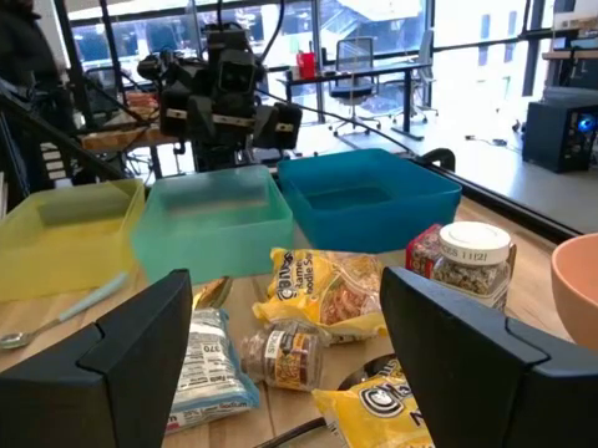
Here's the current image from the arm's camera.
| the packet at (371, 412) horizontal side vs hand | right |
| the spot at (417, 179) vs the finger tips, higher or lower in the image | higher |
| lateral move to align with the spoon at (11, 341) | left: 9.9 in |
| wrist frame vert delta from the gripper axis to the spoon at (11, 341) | down: 7.6 in |
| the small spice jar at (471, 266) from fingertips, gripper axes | right: 5.2 in; down: 2.6 in; forward: 5.8 in |
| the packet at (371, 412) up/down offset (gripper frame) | down: 4.3 in |
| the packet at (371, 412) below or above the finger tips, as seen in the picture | below |
